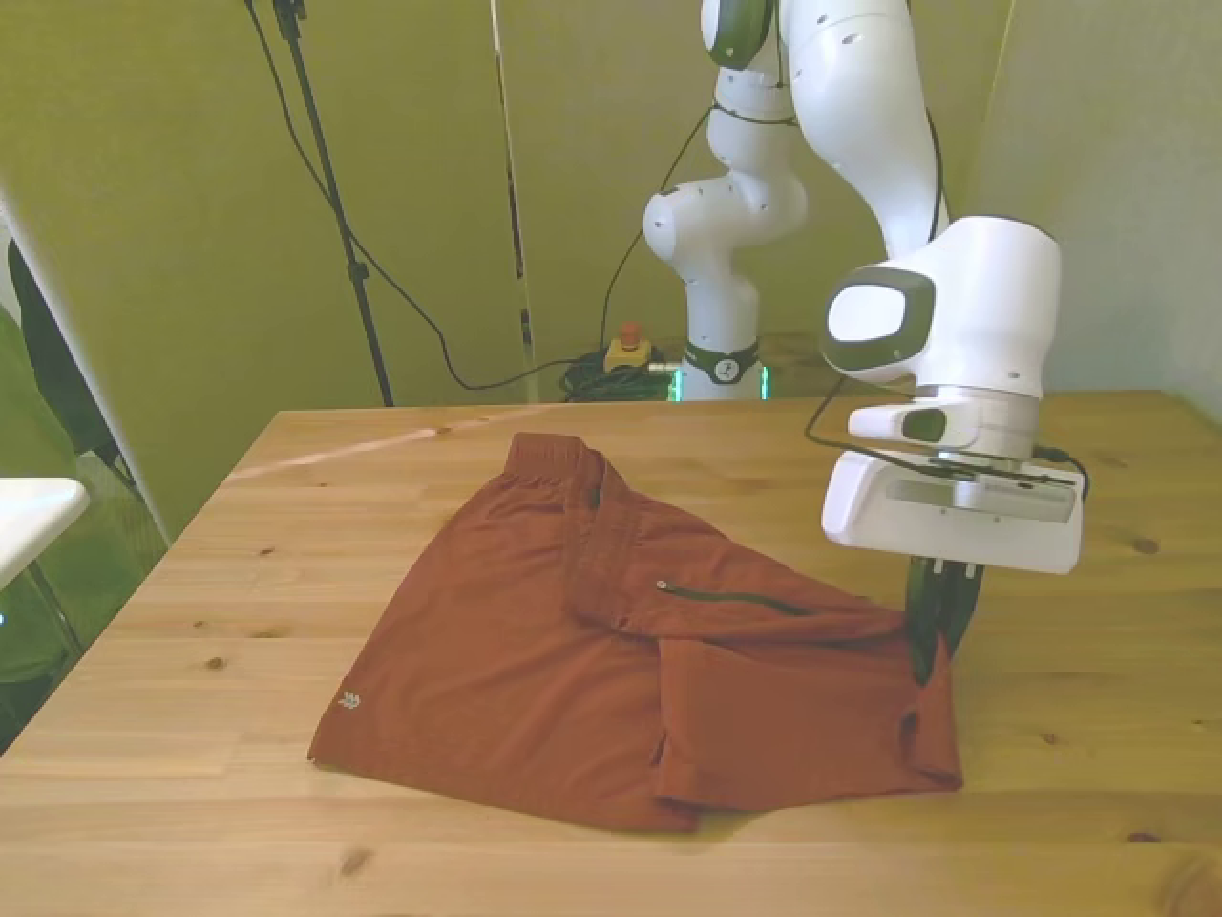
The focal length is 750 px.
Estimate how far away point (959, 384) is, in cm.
53.3
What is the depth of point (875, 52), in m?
0.616
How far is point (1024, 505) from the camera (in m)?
0.557
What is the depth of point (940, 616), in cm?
56.0
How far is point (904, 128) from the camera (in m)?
0.645
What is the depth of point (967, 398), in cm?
52.9
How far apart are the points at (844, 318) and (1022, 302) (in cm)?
12.5
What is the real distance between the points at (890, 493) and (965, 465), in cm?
5.8
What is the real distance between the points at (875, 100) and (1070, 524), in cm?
37.6
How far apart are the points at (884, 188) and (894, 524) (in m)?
0.334
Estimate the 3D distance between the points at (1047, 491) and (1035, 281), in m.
0.155
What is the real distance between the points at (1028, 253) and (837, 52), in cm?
24.5
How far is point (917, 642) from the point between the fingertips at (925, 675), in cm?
2.8
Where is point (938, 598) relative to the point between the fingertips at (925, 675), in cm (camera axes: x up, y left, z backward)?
6.1, -0.4, 1.5
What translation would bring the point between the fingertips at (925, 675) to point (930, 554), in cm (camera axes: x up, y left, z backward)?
9.5, 0.3, 1.8
